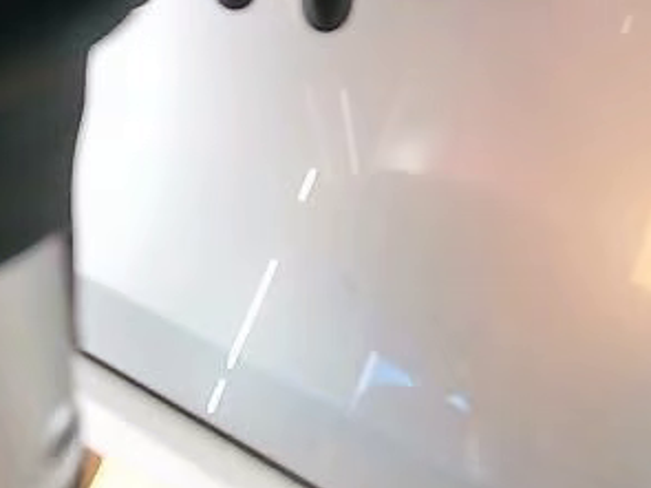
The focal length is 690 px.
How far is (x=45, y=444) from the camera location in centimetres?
8.7

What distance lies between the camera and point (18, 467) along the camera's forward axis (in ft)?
0.281

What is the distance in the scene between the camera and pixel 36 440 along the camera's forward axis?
85 millimetres

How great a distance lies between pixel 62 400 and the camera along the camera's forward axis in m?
0.088

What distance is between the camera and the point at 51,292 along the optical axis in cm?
7.7

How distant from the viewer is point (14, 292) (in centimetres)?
7.2

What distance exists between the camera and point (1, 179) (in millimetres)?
62
